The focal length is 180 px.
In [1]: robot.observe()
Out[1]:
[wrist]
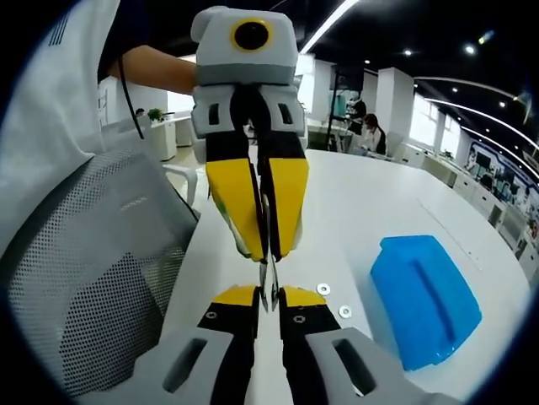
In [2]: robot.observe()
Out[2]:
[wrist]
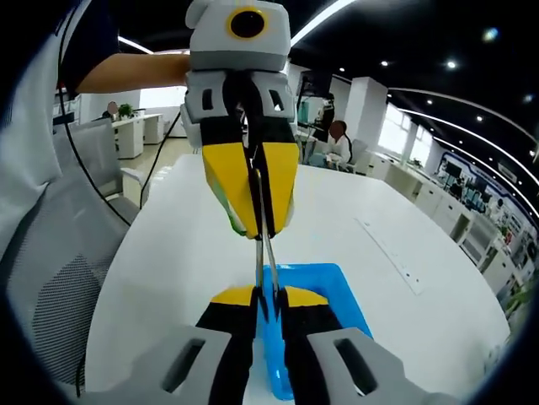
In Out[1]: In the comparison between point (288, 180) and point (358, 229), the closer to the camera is point (288, 180).
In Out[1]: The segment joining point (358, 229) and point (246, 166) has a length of 0.27 m.
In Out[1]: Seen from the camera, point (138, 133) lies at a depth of 0.18 m.
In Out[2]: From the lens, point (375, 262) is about 0.34 m away.
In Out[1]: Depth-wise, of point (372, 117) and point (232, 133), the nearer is point (232, 133).
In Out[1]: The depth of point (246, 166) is 0.08 m.
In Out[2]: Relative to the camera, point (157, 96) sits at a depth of 3.23 m.
